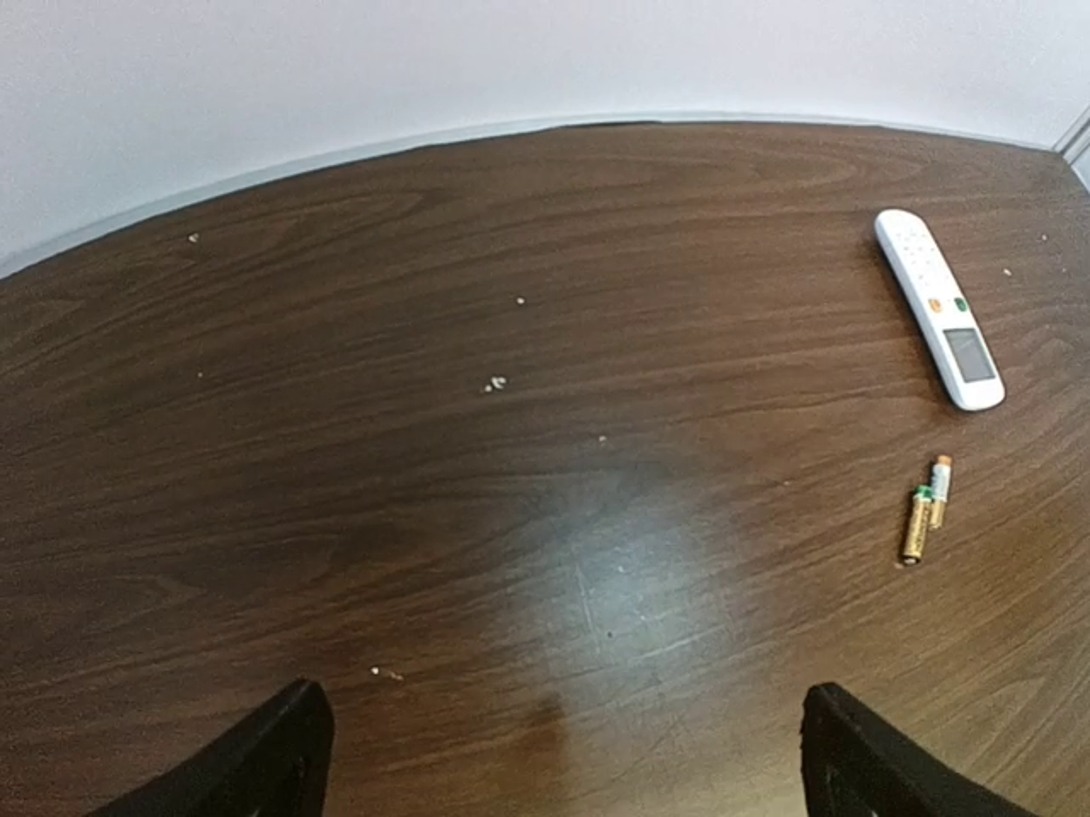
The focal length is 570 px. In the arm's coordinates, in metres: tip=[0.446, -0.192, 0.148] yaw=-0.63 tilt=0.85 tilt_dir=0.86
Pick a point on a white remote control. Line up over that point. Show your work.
White remote control: at (940, 307)
Where the gripper would land: (532, 689)
Gap right in the image ≈ 0.245 m
Gap up in the image ≈ 0.199 m
Image right, in the arm's axes = (cos(yaw), sin(yaw)) = (cos(-0.63), sin(-0.63)) = (0.808, -0.589)
Image up, in the arm's axes = (-sin(yaw), cos(yaw)) = (0.589, 0.808)
Move = gap right * image right + gap up * image up = 0.245 * (0.808, -0.589) + 0.199 * (0.589, 0.808) = (0.315, 0.016) m
New position = tip + move = (0.446, -0.192) + (0.315, 0.016) = (0.761, -0.176) m
Distance to move = sqrt(0.315^2 + 0.016^2) = 0.315 m
Lined up before the move (within 0.02 m)? 0.315 >= 0.02, so no
